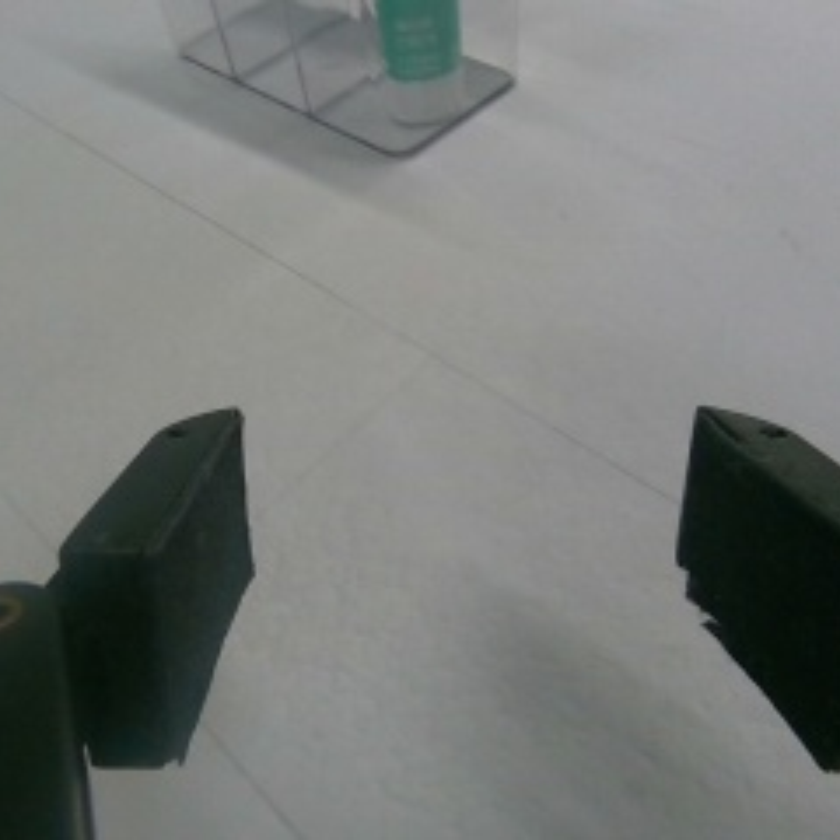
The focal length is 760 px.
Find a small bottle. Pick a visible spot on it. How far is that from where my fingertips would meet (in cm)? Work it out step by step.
Where the fingertips would meet: at (457, 463), depth ≈ 11.2 cm
Small bottle: at (418, 68), depth ≈ 22.5 cm
Forward = object depth - fingertip depth = 22.5 - 11.2 = 11.3 cm
Right of the fingertips ≈ -0.3 cm
Down from the fingertips ≈ -11.1 cm
Straight-line distance = sqrt(forward^2 + right^2 + down^2) = sqrt(11.3^2 + (-0.3)^2 + (-11.1)^2) = 15.8 cm
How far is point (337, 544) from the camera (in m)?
0.158
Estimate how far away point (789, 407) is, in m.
0.165
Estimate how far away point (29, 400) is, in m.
0.193
